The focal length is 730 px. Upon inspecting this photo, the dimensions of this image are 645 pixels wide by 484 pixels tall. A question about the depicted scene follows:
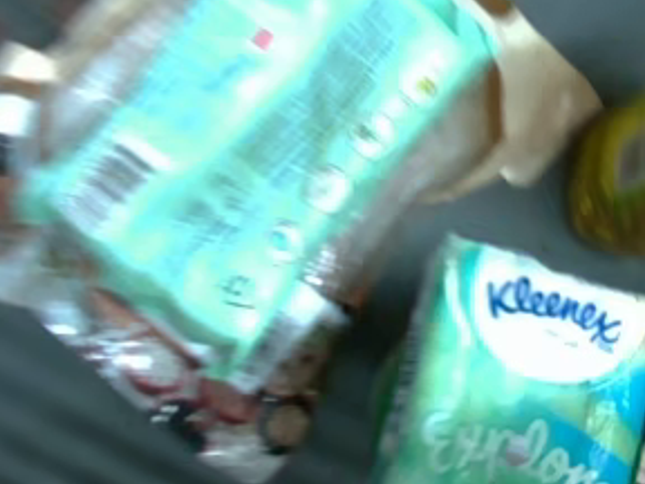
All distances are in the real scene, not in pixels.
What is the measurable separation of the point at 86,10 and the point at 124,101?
0.045 m

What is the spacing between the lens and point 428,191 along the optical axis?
0.240 m

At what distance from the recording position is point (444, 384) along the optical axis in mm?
143

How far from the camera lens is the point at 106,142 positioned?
216mm

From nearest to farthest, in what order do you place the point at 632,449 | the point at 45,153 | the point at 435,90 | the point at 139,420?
the point at 632,449 < the point at 435,90 < the point at 45,153 < the point at 139,420

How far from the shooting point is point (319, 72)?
20.9 centimetres

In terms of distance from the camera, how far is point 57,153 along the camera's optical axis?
225 mm

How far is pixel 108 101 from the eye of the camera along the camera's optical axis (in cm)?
22.3

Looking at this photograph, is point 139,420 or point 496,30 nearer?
point 496,30

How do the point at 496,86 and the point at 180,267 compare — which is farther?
the point at 496,86

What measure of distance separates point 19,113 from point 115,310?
64mm

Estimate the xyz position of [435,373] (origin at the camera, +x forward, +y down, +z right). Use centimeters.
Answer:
(14.4, 2.6, 2.3)

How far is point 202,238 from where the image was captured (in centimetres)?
20.7

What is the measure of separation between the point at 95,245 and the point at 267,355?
57 millimetres

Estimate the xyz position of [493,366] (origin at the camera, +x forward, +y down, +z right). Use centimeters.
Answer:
(14.3, 2.5, 3.5)

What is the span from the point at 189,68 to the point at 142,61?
0.052 ft

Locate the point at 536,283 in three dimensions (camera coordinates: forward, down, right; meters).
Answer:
(0.148, 0.009, 0.045)

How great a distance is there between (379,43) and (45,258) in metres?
0.117

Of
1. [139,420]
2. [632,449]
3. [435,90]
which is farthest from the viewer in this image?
[139,420]

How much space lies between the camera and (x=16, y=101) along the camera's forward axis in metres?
0.239

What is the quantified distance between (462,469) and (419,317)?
0.034m

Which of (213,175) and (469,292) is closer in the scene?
(469,292)

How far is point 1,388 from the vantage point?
0.850ft
